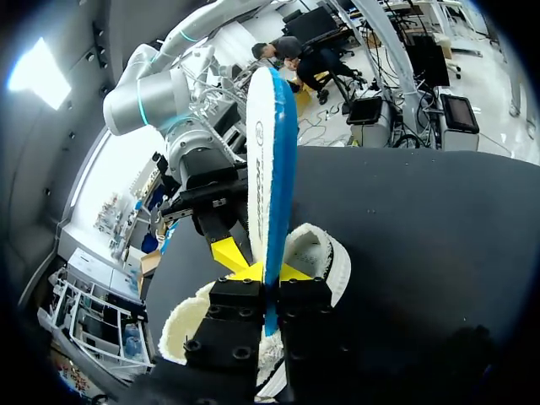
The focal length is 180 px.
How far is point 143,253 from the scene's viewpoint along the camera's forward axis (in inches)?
111.76

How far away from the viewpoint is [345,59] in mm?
2229

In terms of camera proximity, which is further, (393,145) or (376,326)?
(393,145)

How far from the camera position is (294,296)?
7.4cm

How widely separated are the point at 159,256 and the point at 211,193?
1415 millimetres

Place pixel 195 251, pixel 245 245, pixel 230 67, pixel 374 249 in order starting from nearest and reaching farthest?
pixel 374 249
pixel 245 245
pixel 195 251
pixel 230 67

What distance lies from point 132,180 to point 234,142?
129.13 inches

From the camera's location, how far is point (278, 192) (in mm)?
69

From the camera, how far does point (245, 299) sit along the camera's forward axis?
0.072 metres

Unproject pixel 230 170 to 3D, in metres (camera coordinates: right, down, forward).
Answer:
(-0.048, -0.032, 0.205)

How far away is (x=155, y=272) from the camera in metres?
0.536

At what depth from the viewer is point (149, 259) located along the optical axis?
3.872 ft

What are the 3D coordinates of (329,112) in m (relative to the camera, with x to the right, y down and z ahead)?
(0.621, -0.923, 1.699)

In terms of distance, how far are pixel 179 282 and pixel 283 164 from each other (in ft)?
1.490

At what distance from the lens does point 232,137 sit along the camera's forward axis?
2.048 metres

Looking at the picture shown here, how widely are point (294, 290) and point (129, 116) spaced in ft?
1.055

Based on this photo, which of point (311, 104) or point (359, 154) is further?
point (311, 104)
